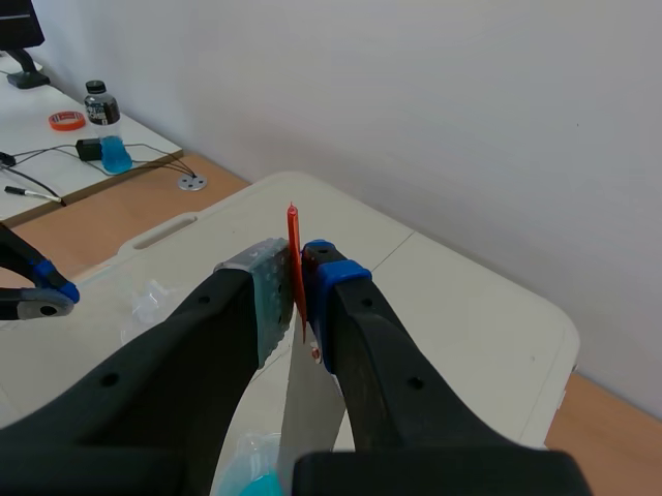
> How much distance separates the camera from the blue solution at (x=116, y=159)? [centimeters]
Close to 103.3 centimeters.
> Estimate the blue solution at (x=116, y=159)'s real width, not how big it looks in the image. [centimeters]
Around 6.0 centimeters across.
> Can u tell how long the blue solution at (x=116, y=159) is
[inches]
I'd put the blue solution at (x=116, y=159) at 3.6 inches.
